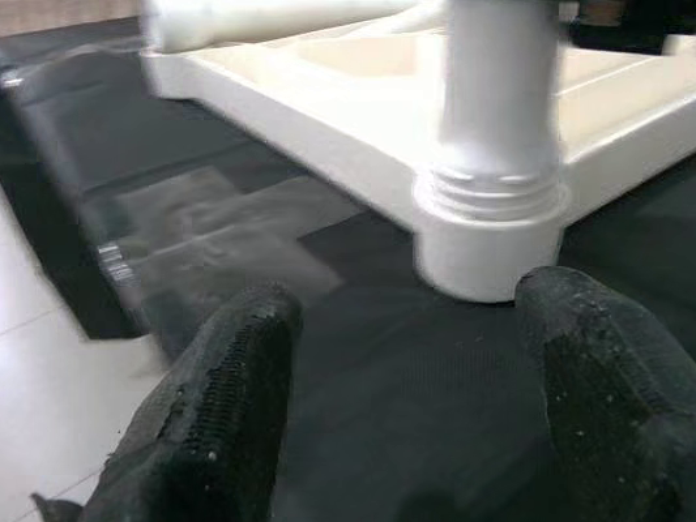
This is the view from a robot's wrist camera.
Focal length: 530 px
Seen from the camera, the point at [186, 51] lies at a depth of 37.5 cm.
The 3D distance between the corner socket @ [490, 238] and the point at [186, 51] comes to 29.7 cm.
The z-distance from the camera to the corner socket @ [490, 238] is 17.0 cm.
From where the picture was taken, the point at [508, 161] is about 16.3 cm away.
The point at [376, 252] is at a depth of 22.0 cm.
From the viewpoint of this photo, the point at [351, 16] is 42.1 cm away.
